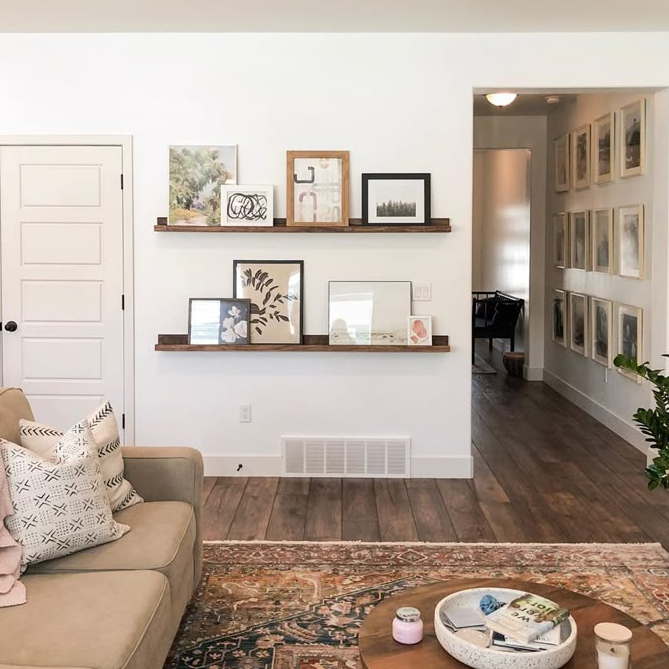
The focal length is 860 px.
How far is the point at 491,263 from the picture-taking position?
11.8 meters

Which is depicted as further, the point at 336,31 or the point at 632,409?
the point at 632,409

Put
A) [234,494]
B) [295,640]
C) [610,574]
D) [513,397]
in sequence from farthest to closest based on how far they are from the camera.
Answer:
[513,397] → [234,494] → [610,574] → [295,640]

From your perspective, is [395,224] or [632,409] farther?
[632,409]

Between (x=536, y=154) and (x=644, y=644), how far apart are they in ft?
23.0

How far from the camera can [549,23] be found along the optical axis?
4.77m

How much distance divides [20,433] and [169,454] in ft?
1.83

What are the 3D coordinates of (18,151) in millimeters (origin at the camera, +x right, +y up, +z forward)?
(-1863, 1079, 5101)

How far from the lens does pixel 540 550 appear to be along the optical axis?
12.7 ft

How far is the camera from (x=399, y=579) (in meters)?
3.53

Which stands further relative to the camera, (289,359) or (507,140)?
(507,140)

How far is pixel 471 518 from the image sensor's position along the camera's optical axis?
437 cm

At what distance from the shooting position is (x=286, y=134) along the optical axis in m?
5.06

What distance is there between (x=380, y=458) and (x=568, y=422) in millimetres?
2178

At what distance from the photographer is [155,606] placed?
2359mm

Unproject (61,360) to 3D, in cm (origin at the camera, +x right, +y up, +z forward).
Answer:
(-165, -16, 521)

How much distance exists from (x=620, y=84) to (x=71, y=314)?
3.50m

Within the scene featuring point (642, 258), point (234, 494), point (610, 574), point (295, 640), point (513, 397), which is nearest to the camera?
point (295, 640)

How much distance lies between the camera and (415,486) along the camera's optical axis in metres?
4.99

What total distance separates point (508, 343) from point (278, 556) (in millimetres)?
7397

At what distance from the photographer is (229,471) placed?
204 inches

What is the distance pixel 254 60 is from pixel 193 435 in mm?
2243

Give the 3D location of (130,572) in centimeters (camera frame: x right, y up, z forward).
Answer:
(-60, -70, 253)
